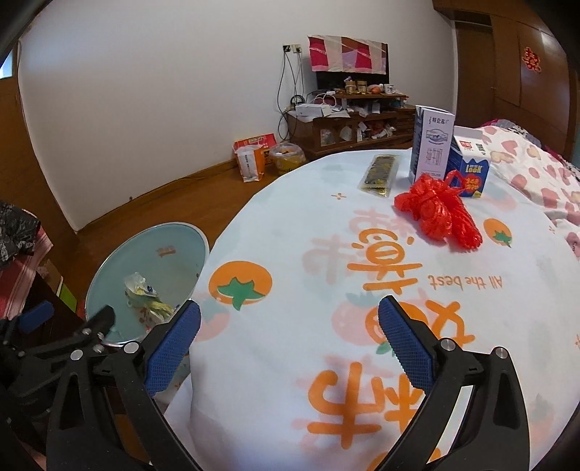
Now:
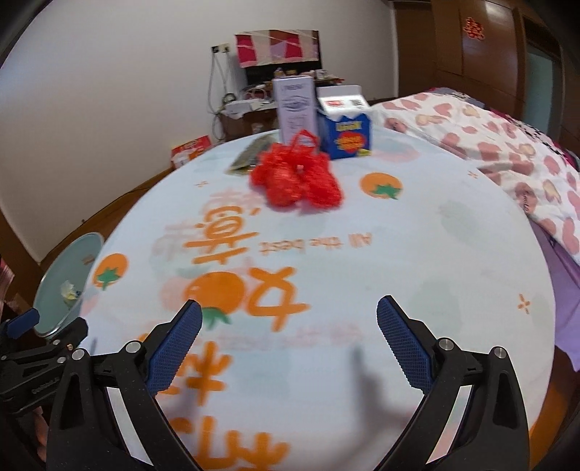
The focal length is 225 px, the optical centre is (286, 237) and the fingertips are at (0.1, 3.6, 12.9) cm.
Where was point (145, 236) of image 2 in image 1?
[284, 246]
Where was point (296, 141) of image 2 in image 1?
[450, 179]
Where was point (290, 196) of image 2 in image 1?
[446, 232]
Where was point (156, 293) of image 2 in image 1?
[327, 322]
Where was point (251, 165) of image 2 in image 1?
[387, 188]
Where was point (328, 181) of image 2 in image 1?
[473, 224]
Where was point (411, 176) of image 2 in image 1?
[515, 225]
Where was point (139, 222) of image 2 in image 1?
[267, 226]
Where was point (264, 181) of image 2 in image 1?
[417, 211]
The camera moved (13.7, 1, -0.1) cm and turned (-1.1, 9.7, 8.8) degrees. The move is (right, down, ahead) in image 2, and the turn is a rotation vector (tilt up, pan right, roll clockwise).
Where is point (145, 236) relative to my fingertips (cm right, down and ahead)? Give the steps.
Same point in image 1: (284, 246)
Lens distortion: too large to triangulate
Depth by eye ≈ 24.2 cm
Right of the camera ≈ -17.8 cm
Down from the camera ≈ -0.1 cm
From the fingertips = (right, down, depth) − fingertips = (-17.8, -0.1, 24.2) − (0.1, 3.6, 12.9) = (-17.9, -3.7, 11.3) cm
Would the fingertips close on that exact spot? no
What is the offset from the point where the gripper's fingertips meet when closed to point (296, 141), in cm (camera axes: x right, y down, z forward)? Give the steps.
Same point in image 1: (450, 179)
Lens distortion: too large to triangulate
Depth by eye ≈ 24.4 cm
Right of the camera ≈ 1.2 cm
Down from the camera ≈ -11.3 cm
From the fingertips = (right, down, depth) − fingertips = (1.2, -11.3, 24.4) − (0.1, 3.6, 12.9) = (1.1, -14.9, 11.5) cm
Would the fingertips close on that exact spot? no
